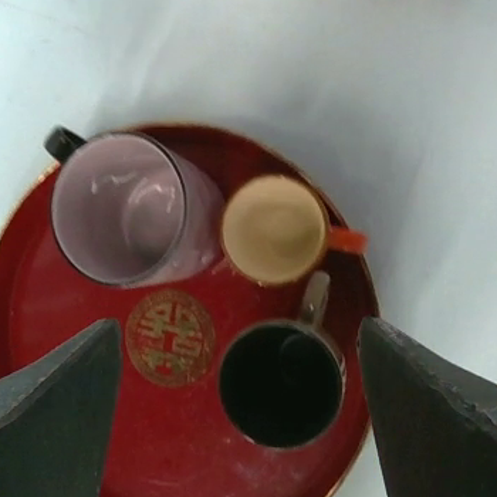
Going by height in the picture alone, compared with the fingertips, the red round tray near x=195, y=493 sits lower.
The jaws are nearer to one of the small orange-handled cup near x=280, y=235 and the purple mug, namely the small orange-handled cup.
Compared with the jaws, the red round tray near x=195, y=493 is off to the left.
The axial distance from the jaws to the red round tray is 3.5 cm.
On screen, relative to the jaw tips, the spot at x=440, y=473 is lower.
